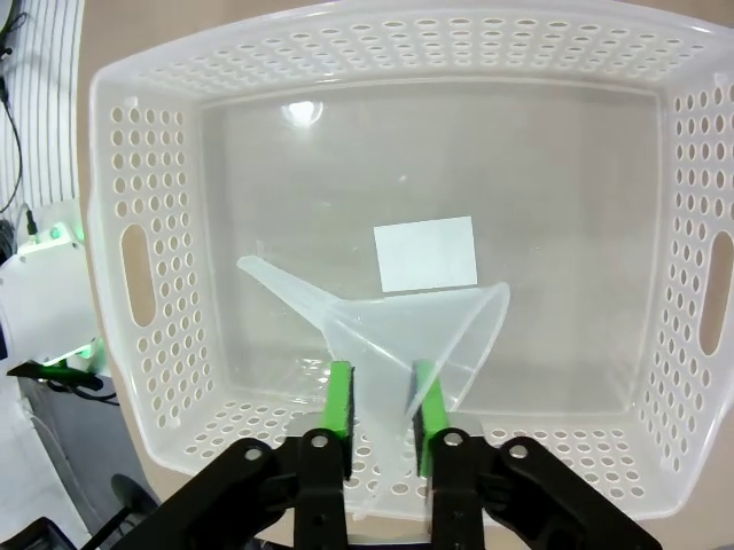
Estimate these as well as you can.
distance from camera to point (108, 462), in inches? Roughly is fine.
Roughly 67 inches
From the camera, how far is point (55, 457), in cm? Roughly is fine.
Roughly 188 centimeters
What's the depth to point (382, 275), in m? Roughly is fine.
Roughly 0.22 meters
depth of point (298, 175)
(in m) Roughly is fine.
Roughly 0.22 meters
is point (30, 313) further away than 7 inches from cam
Yes
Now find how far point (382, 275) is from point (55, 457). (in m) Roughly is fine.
Roughly 2.79 meters
